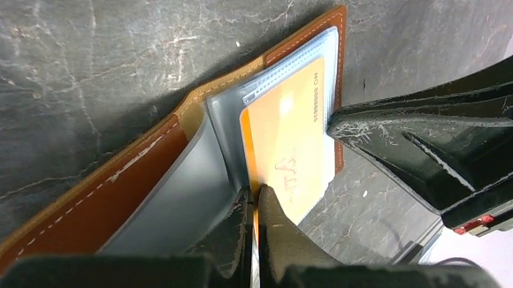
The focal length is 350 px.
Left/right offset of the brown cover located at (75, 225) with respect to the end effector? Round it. left by 2 inches
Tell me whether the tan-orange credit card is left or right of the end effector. right
